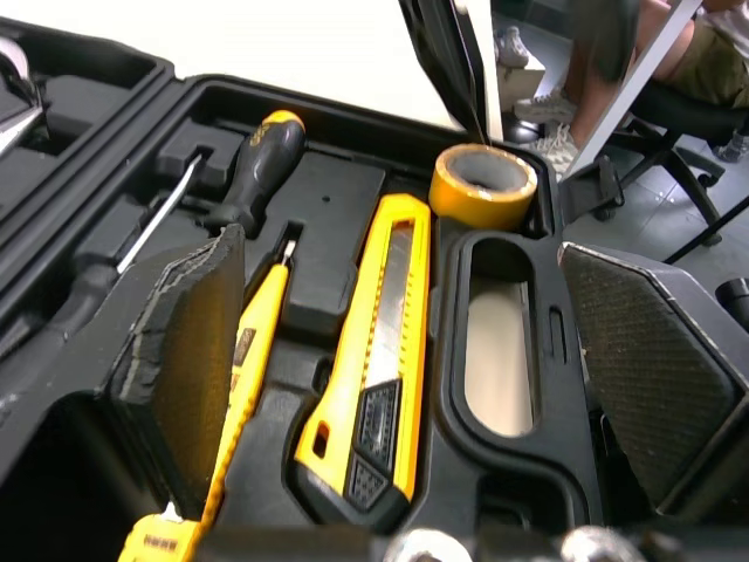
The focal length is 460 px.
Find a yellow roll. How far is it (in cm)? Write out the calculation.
Location: (482, 187)
Endpoints: (434, 170), (530, 202)
Apparent span = √((530 − 434)² + (202 − 170)²) = 101 px
Physical span ≈ 4.6 cm
Depth = focal length × physical span / apparent span = 460 × 4.6 / 101 = 21.0 cm
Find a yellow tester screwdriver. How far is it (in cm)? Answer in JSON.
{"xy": [355, 457], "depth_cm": 13.4}
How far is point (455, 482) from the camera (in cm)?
13.5
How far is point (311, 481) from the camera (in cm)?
13.0
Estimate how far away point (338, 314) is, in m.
0.166
